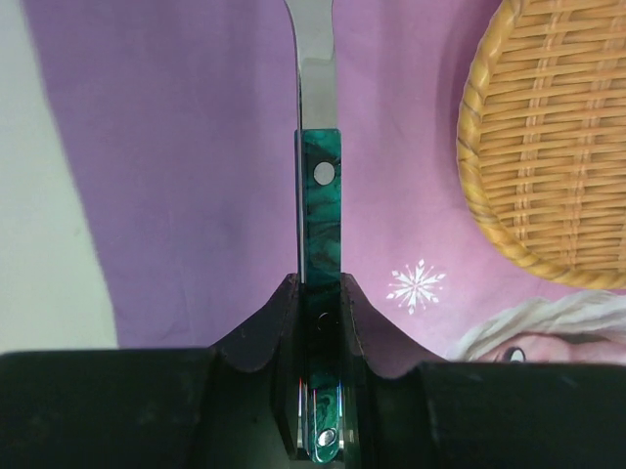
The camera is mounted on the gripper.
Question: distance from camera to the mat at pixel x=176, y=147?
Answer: around 18.2 cm

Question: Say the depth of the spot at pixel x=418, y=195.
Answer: around 19.2 cm

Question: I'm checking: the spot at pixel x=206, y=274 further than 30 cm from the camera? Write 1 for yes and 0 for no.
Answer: 0

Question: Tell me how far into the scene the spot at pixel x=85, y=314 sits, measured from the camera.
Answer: around 23.8 cm

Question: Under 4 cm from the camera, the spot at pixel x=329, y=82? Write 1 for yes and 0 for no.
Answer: 0

